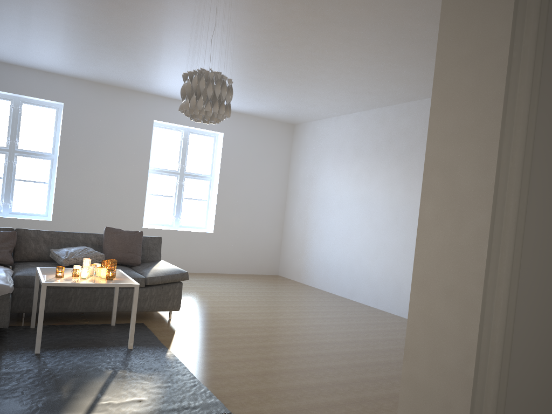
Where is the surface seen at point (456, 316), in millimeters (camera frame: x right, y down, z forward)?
(285, 160, 754)

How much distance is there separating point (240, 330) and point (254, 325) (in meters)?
0.26

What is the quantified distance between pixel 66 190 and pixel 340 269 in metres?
4.23

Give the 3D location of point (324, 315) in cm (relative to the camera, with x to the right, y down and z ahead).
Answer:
(58, 120, 570)

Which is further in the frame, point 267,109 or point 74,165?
point 267,109

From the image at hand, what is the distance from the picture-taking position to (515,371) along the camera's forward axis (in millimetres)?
764

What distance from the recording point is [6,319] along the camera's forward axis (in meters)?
3.55

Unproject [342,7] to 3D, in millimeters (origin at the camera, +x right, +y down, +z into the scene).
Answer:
(509, -1597, 3683)

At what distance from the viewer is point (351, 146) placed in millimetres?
7290

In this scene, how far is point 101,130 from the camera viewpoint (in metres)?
7.17

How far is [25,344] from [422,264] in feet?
11.5

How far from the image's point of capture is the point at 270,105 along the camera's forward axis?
7.38m

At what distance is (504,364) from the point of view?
0.73m

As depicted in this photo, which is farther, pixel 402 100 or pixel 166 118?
pixel 166 118

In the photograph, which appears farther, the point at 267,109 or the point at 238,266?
the point at 238,266

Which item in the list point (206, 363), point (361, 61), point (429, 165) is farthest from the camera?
point (361, 61)

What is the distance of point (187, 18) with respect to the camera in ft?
13.9

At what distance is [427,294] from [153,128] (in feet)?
24.6

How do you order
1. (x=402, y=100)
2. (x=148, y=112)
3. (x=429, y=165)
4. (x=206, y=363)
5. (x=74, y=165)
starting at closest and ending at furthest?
1. (x=429, y=165)
2. (x=206, y=363)
3. (x=402, y=100)
4. (x=74, y=165)
5. (x=148, y=112)

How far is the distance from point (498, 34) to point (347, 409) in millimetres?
2661

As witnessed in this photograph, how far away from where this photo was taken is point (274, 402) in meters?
2.93

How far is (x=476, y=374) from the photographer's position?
0.72m

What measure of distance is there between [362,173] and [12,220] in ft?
16.4
